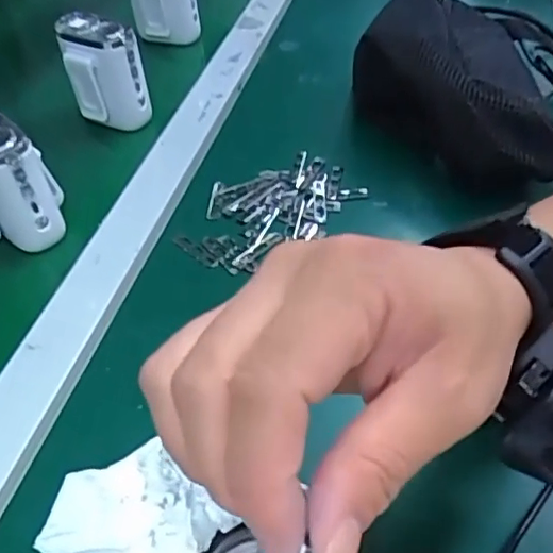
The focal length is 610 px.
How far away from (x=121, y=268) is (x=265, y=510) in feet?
1.007

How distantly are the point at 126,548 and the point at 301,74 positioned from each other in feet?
1.539

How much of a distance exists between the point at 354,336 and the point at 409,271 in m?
0.025

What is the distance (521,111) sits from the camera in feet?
1.308

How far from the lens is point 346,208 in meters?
0.455

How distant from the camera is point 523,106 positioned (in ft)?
1.317

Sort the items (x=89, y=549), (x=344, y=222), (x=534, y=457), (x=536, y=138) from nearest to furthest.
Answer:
1. (x=534, y=457)
2. (x=89, y=549)
3. (x=536, y=138)
4. (x=344, y=222)

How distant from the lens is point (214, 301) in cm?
41.2

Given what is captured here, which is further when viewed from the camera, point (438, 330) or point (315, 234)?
point (315, 234)

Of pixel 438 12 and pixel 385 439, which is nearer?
pixel 385 439

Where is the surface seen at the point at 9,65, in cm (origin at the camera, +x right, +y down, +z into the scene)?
(-39.9, -31.5, 94.8)

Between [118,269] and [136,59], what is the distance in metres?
0.199

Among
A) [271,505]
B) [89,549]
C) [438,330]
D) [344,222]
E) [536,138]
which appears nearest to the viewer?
[271,505]

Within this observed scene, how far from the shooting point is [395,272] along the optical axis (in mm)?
154

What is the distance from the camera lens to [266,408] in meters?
0.135

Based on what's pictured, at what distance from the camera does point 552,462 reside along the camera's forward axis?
202 mm

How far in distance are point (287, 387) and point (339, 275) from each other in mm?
32

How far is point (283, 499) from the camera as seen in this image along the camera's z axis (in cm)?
13.5

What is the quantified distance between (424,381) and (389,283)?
2.7cm

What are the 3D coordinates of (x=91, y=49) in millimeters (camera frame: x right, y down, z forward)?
(-146, -180, 500)

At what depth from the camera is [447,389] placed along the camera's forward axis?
0.509ft

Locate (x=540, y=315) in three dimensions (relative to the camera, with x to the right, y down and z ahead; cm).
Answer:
(9.0, 1.3, 20.3)
